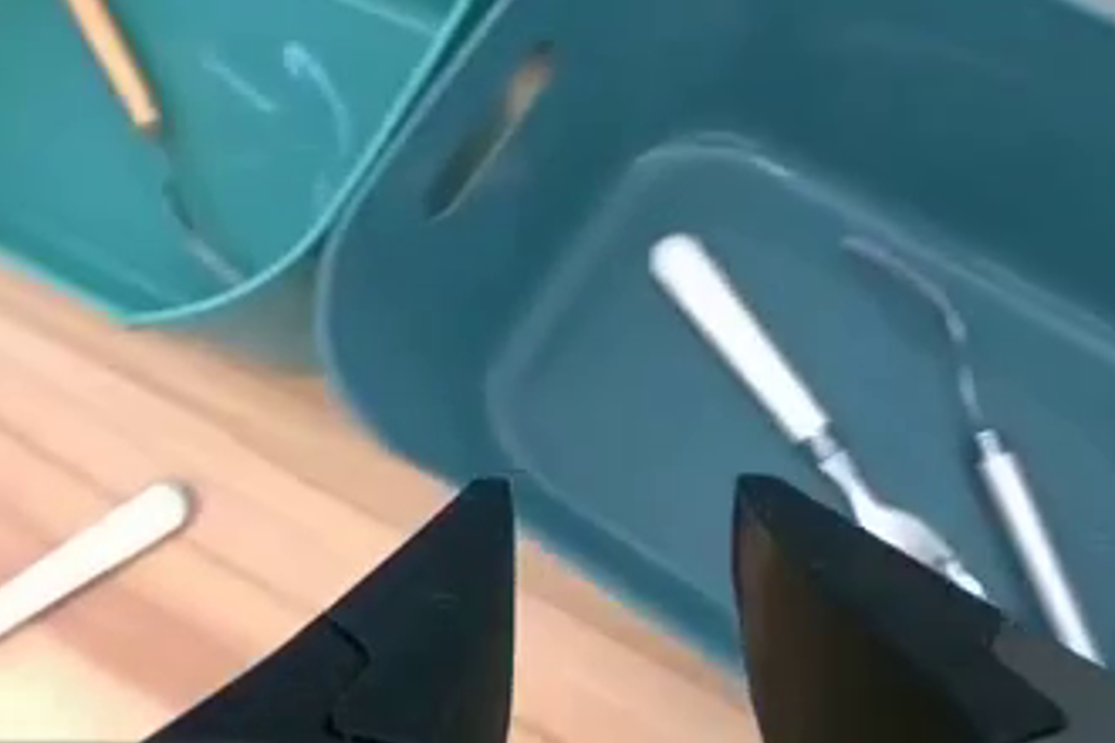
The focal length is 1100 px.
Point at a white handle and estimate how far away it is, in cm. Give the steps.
Position in the image: (687, 271)
Edges: (662, 240), (810, 437)
Span in pixels = √((810 − 662)² + (437 − 240)²) = 246 px
Actual span ≈ 8.3 cm
Depth = focal length × actual span ÷ span in pixels = 1100 × 8.3 ÷ 246 = 37.1 cm
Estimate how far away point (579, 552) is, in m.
0.31
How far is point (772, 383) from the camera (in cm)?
35.8
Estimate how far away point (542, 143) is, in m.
0.34
